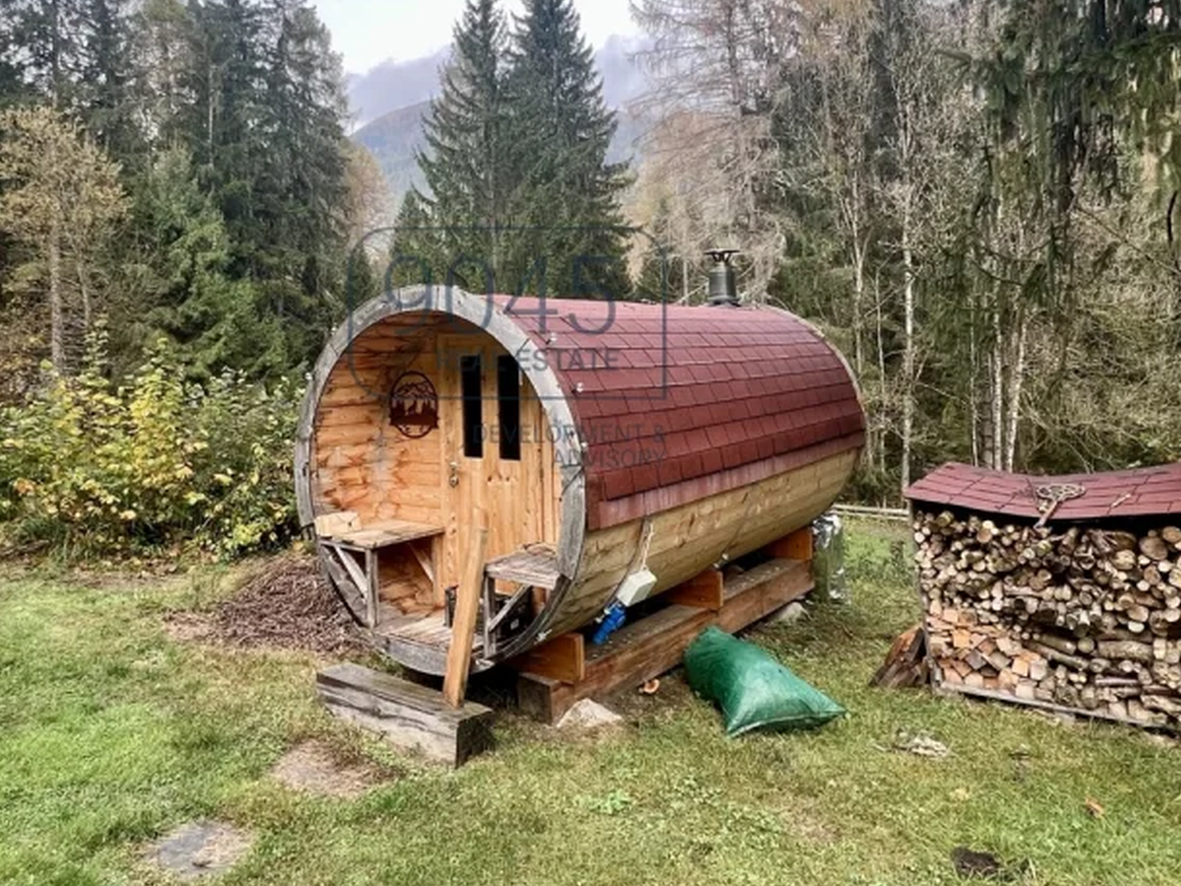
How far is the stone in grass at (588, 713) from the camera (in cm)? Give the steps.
Opposite edges: (554, 725), (622, 716)
True size: about 39.4 cm
Size in pixels = sqrt((622 - 554)^2 + (725 - 716)^2) = 69 px
Focal length: about 840 px
Depth = focal length * true size / size in pixels = 840 * 39.4 / 69 = 479.7 cm
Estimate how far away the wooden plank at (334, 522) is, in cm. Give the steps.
Opposite edges: (314, 528), (359, 519)
True size: about 31.2 cm
Size in pixels = sqrt((359 - 314)^2 + (528 - 519)^2) = 46 px
Depth = focal length * true size / size in pixels = 840 * 31.2 / 46 = 569.7 cm
